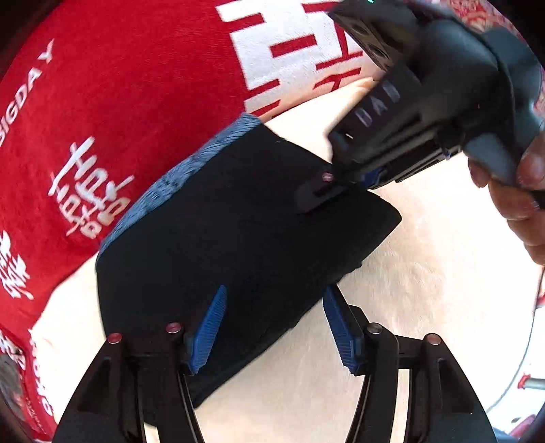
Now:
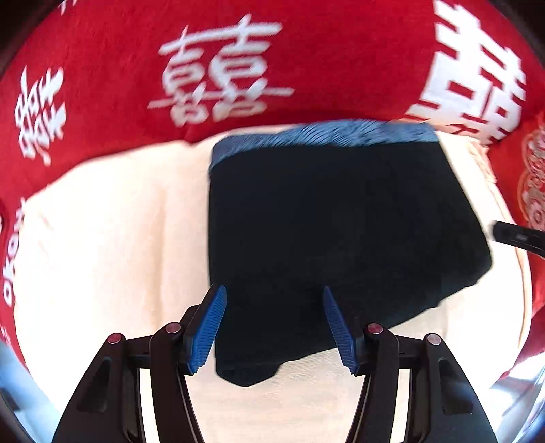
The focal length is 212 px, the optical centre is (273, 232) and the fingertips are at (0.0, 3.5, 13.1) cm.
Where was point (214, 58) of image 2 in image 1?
[76, 184]
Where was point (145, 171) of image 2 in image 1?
[90, 280]
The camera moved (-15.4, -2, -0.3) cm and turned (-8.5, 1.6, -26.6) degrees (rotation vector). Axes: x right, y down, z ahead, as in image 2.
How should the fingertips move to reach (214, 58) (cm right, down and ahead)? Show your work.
In image 1: (76, 184)
Lens distortion: too large to triangulate
Depth ~ 16.7 cm
Right of the camera ~ -6.6 cm
Down from the camera ~ -19.2 cm
Offset = (right, down, depth) - fingertips = (-6.6, -19.2, 16.7) - (0.0, 3.5, 13.1) = (-6.6, -22.7, 3.6) cm
Would closing now pinch that exact spot? no
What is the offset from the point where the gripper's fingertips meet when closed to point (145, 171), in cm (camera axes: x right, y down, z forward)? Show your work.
In image 1: (90, 280)
Lens distortion: too large to triangulate
Depth ~ 26.1 cm
Right of the camera ~ -18.9 cm
Down from the camera ~ -9.0 cm
Offset = (right, down, depth) - fingertips = (-18.9, -9.0, 26.1) - (0.0, 3.5, 13.1) = (-18.9, -12.5, 13.0) cm
Would closing now pinch that exact spot? no
